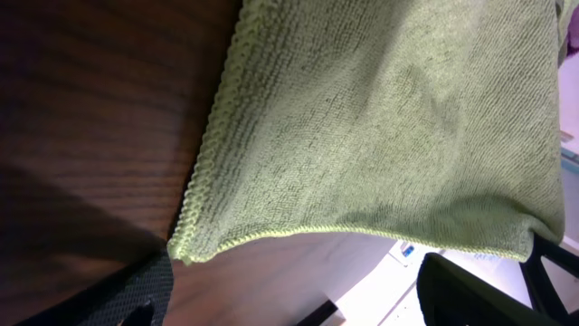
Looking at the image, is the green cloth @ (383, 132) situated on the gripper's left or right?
right
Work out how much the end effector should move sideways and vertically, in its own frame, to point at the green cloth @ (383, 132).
right 1.8 inches, then up 0.9 inches
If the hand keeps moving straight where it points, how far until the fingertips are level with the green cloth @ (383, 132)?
approximately 2.6 inches
